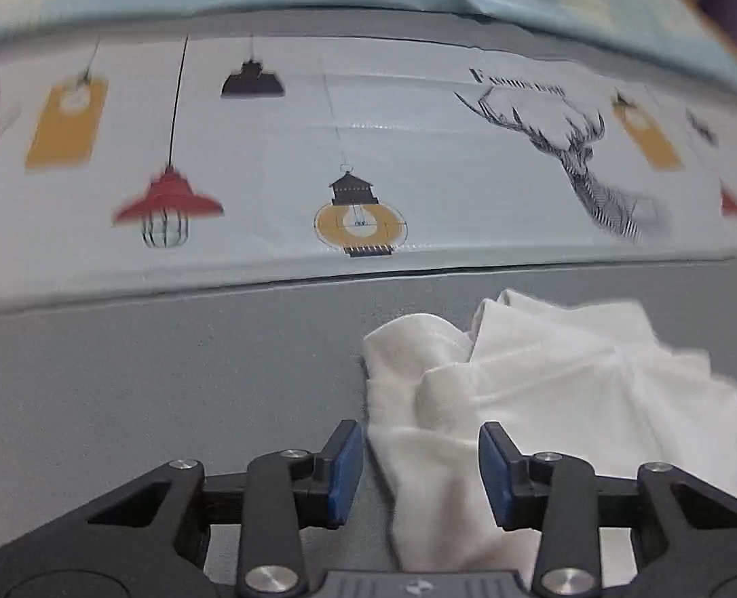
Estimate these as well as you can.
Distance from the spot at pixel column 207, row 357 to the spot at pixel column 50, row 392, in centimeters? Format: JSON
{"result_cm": 9.7}
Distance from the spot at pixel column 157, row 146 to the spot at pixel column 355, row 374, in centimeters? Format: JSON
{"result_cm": 23.7}
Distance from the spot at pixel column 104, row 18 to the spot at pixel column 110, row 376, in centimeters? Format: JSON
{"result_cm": 43.2}
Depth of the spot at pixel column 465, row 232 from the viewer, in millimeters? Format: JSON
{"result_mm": 366}
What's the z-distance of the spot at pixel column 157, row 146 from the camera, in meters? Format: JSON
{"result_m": 0.357}
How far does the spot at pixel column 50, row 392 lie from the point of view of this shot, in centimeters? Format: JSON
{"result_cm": 24.1}
